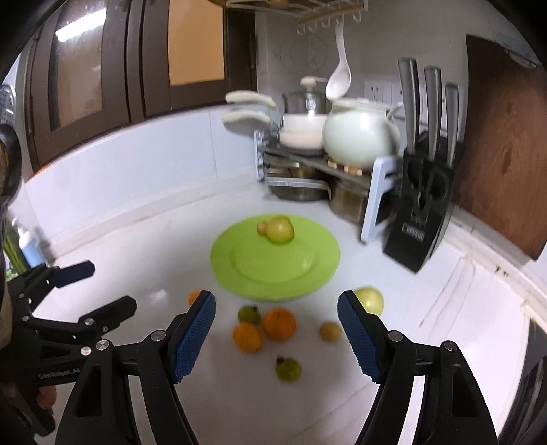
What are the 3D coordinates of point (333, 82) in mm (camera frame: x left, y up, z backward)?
(-130, 351, -379)

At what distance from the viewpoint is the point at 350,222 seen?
447 mm

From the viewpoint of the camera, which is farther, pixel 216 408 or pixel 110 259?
pixel 110 259

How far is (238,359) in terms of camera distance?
0.703 ft

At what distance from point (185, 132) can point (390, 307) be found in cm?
58.2

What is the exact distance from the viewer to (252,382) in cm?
19.1

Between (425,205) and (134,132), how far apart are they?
0.62 meters

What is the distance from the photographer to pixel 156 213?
508mm

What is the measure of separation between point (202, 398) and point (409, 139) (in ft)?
1.36

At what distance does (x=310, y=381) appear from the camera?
190mm

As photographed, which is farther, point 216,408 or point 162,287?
point 162,287

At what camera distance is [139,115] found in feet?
1.36

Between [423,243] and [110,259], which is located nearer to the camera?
[423,243]

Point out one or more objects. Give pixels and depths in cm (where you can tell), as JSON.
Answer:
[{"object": "green plate", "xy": [308, 274], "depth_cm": 31.4}, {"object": "bottle", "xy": [29, 246]}, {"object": "yellow-green fruit", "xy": [371, 297], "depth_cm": 23.2}]

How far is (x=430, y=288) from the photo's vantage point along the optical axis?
0.28 m

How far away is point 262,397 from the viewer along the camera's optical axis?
17.5 centimetres

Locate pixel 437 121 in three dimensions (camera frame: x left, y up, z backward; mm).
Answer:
(-196, 139, -173)

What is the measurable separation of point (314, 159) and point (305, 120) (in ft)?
0.33
